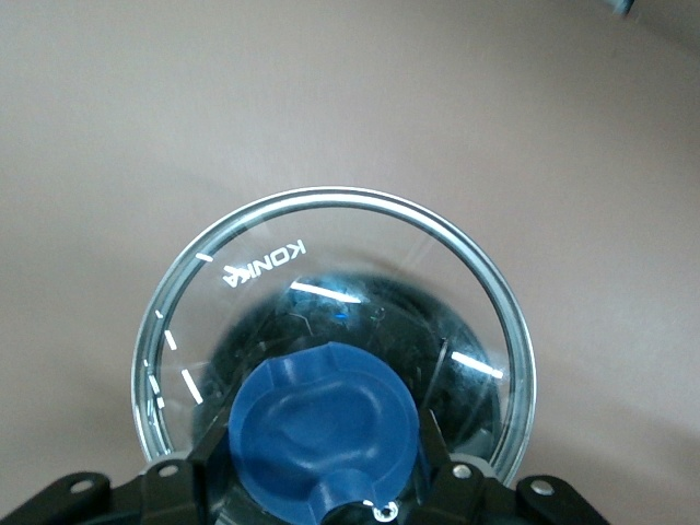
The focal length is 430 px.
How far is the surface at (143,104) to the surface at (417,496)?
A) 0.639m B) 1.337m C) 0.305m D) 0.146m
C
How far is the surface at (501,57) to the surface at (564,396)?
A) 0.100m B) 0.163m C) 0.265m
C
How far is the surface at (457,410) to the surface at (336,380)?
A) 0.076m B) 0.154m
A
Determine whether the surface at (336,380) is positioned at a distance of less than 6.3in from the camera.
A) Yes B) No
A
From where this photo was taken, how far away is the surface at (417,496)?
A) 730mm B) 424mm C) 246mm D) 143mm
D
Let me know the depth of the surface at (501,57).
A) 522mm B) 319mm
B
